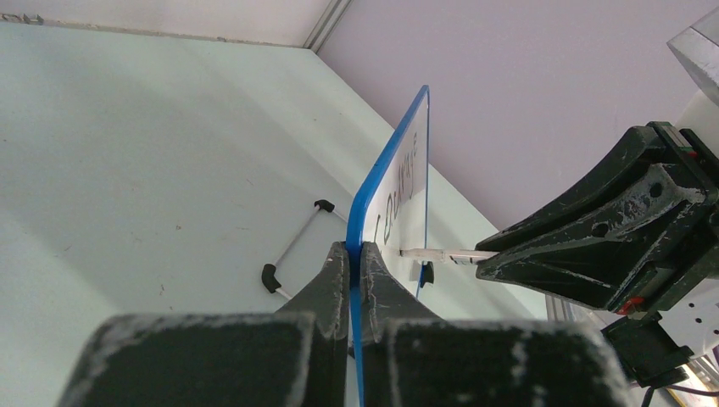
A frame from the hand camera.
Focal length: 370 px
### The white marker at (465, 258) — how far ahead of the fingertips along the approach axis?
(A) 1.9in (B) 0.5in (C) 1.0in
(A) 1.9in

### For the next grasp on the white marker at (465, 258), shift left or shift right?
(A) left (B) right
(B) right

